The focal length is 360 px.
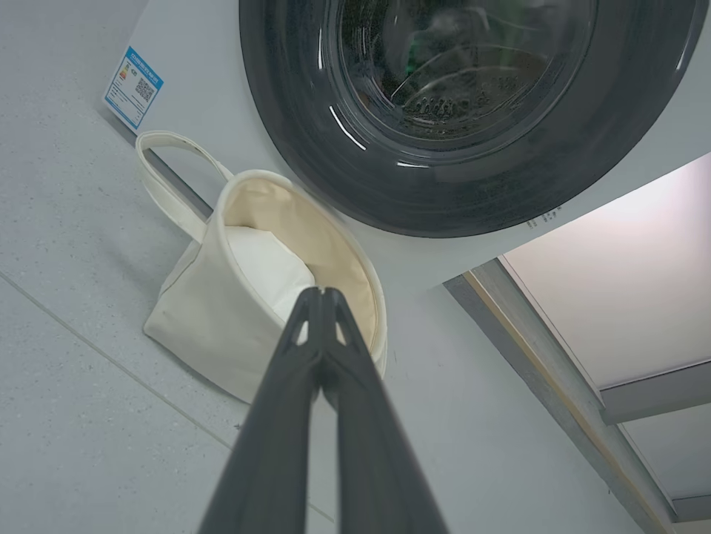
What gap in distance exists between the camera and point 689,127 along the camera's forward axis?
0.409 metres

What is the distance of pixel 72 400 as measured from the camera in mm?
390

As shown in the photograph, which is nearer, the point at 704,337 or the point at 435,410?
the point at 435,410

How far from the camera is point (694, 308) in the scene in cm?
159.5

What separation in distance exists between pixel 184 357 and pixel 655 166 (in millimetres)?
646

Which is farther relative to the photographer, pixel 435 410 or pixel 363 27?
pixel 435 410

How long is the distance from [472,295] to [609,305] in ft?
2.584

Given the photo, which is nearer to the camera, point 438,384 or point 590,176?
point 590,176

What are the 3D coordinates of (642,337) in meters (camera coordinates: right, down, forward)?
(1.339, 0.327, 1.746)

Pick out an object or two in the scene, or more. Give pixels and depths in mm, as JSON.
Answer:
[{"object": "basket", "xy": [208, 327], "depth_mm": 434}]

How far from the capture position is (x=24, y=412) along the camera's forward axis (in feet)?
1.150

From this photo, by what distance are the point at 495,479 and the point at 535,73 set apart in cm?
104.9

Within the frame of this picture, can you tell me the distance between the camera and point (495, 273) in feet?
4.995

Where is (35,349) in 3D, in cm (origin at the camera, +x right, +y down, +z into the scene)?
(-36.1, 9.4, 38.2)

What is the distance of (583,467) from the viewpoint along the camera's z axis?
1.667 metres

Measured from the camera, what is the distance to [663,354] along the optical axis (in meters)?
1.763

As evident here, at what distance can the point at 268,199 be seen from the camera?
546mm

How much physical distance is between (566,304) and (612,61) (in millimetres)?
1623
